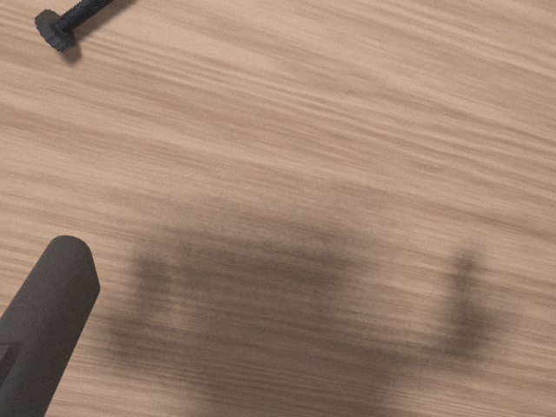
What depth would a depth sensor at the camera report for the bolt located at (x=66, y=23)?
approx. 0.113 m
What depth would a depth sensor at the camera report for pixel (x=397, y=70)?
approx. 0.127 m
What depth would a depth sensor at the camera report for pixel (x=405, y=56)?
approx. 0.125 m
